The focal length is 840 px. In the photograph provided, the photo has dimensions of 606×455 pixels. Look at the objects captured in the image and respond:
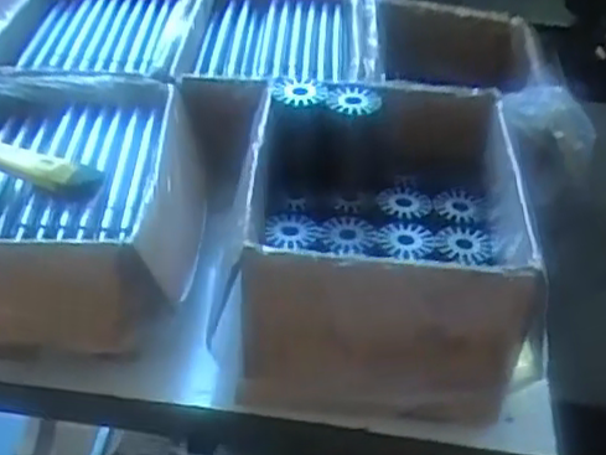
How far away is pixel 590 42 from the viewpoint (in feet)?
3.553

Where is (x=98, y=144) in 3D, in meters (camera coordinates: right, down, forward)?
(-0.217, -0.088, 0.891)

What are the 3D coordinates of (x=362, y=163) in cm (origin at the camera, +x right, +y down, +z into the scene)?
(5.6, -6.1, 79.6)

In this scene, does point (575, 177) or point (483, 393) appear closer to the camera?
point (483, 393)

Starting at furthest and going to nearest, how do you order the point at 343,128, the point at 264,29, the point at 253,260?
1. the point at 264,29
2. the point at 343,128
3. the point at 253,260

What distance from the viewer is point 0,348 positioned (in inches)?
27.40

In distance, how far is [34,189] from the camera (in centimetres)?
74.0

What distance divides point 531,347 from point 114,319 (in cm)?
33.4

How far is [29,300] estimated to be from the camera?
2.182 ft

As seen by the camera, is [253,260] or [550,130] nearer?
[253,260]

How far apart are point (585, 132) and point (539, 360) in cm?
33.7

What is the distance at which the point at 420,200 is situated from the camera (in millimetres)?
813

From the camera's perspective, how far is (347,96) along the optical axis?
779mm

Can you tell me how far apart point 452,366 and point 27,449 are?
1.958ft

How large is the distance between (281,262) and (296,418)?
15.5 centimetres

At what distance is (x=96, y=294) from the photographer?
663 millimetres

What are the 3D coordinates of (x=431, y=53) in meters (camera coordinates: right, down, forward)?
(0.157, -0.211, 1.020)

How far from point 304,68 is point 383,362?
78.3 centimetres

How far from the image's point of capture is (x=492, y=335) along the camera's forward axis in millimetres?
638

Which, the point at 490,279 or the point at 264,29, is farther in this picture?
the point at 264,29

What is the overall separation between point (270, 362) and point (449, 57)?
0.546 m

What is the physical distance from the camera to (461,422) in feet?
2.258

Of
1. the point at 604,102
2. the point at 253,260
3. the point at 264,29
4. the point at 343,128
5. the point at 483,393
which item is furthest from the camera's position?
the point at 264,29
